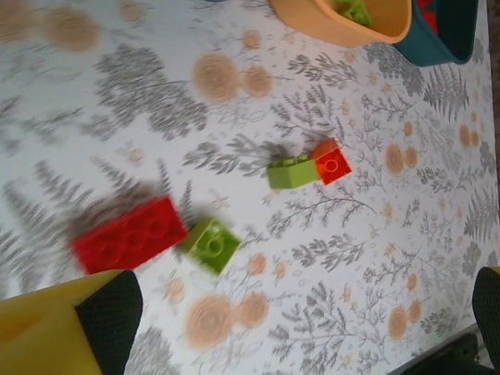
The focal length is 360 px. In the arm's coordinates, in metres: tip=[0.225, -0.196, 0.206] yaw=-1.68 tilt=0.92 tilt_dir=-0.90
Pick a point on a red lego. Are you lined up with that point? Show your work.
Red lego: at (126, 241)
Spot straight below the gripper: (111, 240)
Error right in the image ≈ 0.008 m
Error up in the image ≈ -0.001 m
Image right, in the arm's axes = (cos(yaw), sin(yaw)) = (cos(-1.68), sin(-1.68)) = (-0.109, -0.994)
Image up, in the arm's axes = (-sin(yaw), cos(yaw)) = (0.994, -0.109)
Move = error right * image right + error up * image up = 0.008 * (-0.109, -0.994) + (-0.001) * (0.994, -0.109) = (-0.002, -0.008) m
Target = tip + move = (0.225, -0.196) + (-0.002, -0.008) = (0.223, -0.204) m
Length of the move = sqrt((-0.002)^2 + (-0.008)^2) = 0.008 m
Lined up (within 0.02 m)? 0.008 < 0.02, so yes
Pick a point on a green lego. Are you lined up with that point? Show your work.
Green lego: at (210, 244)
Spot straight below the gripper: (111, 240)
Error right in the image ≈ 0.069 m
Error up in the image ≈ -0.008 m
Image right, in the arm's axes = (cos(yaw), sin(yaw)) = (cos(-1.68), sin(-1.68)) = (-0.109, -0.994)
Image up, in the arm's axes = (-sin(yaw), cos(yaw)) = (0.994, -0.109)
Move = error right * image right + error up * image up = 0.069 * (-0.109, -0.994) + (-0.008) * (0.994, -0.109) = (-0.015, -0.068) m
Target = tip + move = (0.225, -0.196) + (-0.015, -0.068) = (0.210, -0.264) m
Length of the move = sqrt((-0.015)^2 + (-0.068)^2) = 0.070 m
Lined up (within 0.02 m)? 0.070 >= 0.02, so no
